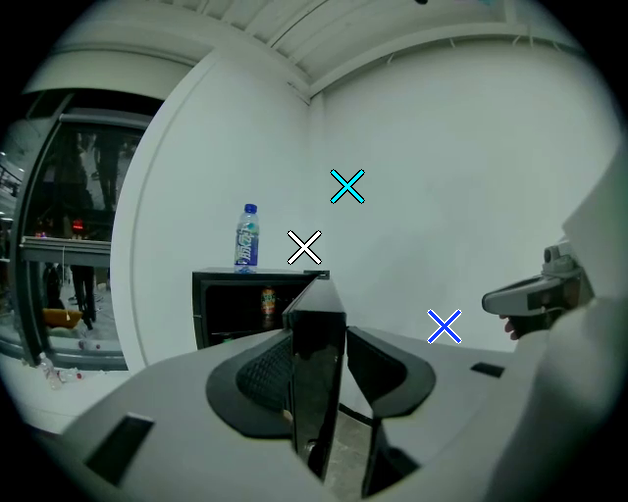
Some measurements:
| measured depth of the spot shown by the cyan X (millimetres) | 867 |
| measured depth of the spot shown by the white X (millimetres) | 980 |
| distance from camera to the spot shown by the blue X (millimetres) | 486 |
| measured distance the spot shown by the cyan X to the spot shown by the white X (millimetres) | 480 |
